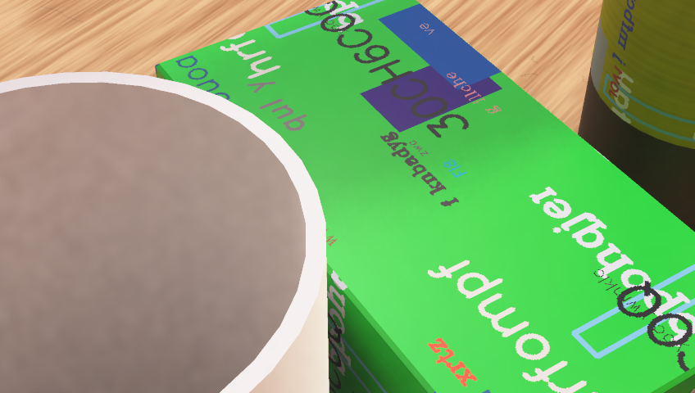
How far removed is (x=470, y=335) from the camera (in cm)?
19.1

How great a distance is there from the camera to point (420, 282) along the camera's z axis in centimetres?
19.9

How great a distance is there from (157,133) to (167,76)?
0.162ft

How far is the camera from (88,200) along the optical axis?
210mm

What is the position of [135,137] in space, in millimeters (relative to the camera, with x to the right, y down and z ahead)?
(-38, -11, 199)

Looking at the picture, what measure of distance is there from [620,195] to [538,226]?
1.9 centimetres

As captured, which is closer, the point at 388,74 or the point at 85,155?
the point at 85,155

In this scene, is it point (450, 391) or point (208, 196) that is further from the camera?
point (208, 196)

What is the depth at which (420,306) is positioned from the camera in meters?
0.195

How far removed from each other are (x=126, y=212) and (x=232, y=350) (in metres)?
0.041

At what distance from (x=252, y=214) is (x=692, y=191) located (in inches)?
5.68

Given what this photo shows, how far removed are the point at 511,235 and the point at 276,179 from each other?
2.03 inches

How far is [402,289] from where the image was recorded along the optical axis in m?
0.198

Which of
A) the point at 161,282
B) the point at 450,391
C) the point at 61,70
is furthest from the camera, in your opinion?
the point at 61,70

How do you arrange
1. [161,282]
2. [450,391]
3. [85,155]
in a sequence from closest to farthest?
[450,391] → [85,155] → [161,282]

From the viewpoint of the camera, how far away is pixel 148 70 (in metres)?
0.371

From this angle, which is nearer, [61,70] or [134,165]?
[134,165]

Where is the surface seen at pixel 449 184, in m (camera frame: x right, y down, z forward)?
(0.020, -0.002, 0.218)

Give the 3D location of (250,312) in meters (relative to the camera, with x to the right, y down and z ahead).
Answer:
(-0.019, 0.023, 0.219)

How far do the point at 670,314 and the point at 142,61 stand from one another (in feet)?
0.755

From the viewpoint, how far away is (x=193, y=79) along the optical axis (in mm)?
242

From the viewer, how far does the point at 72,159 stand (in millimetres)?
202

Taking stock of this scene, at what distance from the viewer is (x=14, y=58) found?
37.6 cm
